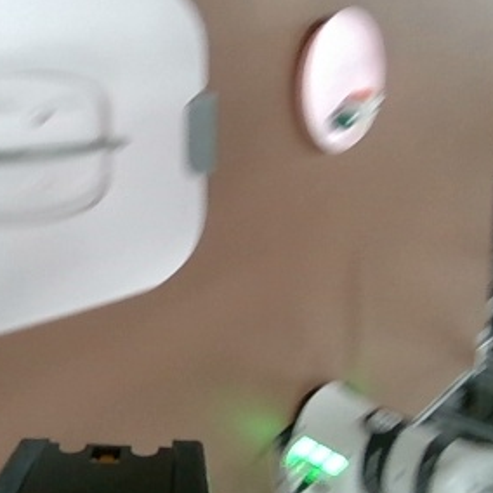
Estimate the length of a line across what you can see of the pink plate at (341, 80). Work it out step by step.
Real size ~ 18.9 cm
Opposite edges: (341, 11), (341, 151)
Size in the image = 151 - 11 = 140 px
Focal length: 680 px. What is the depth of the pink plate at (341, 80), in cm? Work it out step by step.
Depth = focal length * real size / size in the image = 680 * 18.9 / 140 = 91.8 cm
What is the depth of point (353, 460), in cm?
94.8
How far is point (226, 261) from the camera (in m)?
0.838
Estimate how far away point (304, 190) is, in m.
0.926
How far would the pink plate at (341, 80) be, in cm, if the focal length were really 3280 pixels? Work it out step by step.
Depth = focal length * real size / size in the image = 3280 * 18.9 / 140 = 442.8 cm
